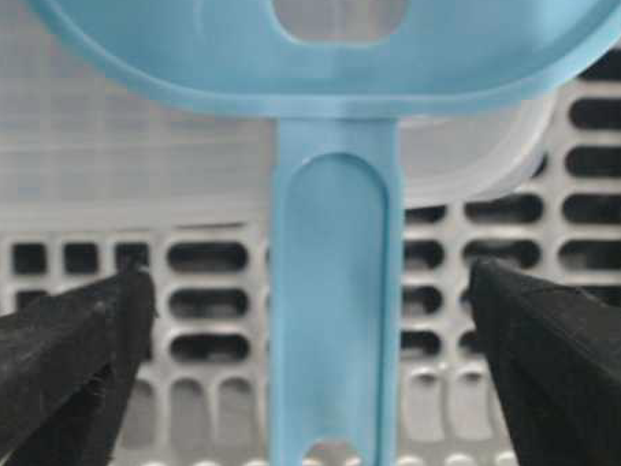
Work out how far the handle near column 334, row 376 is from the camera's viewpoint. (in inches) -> Approximately 6.5 in.
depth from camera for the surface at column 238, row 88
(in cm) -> Approximately 15.4 cm.
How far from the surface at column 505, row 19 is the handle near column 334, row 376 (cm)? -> Approximately 7.2 cm.
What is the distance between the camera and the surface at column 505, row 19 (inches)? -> Approximately 6.0 in.
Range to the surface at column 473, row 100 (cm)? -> Approximately 15.2 cm.
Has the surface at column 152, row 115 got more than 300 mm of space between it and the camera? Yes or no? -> No.
